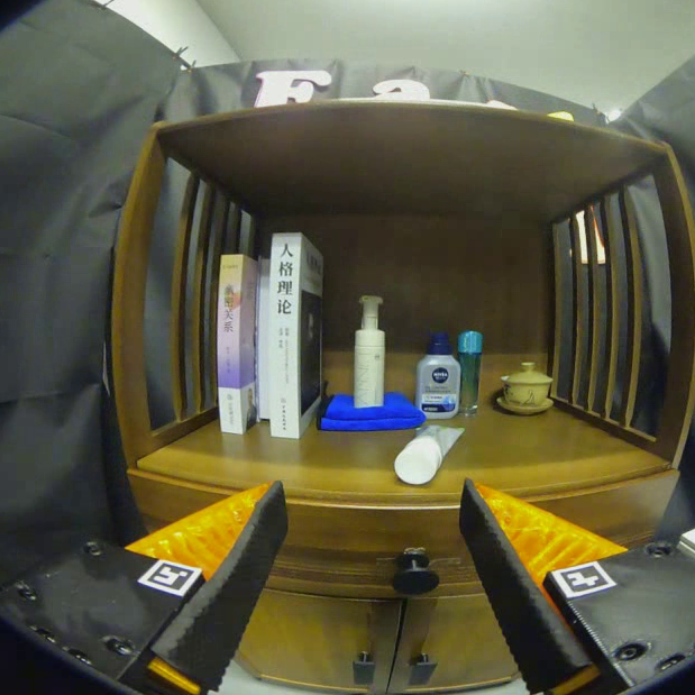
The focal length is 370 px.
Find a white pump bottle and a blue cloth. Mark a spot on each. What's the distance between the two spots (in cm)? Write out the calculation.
White pump bottle: pixel (368, 376), depth ≈ 51.5 cm
Blue cloth: pixel (393, 415), depth ≈ 46.0 cm
Offset across the image ≈ 6.2 cm
Depth offset = 51.5 - 46.0 = 5.5 cm
Straight-line distance = sqrt(offset across the image^2 + depth offset^2) = sqrt(6.2^2 + 5.5^2) = 8.3 cm
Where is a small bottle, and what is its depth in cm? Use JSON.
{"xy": [468, 343], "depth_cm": 51.3}
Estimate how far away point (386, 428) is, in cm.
45.0
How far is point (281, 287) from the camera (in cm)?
40.0
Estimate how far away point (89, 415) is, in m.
0.64
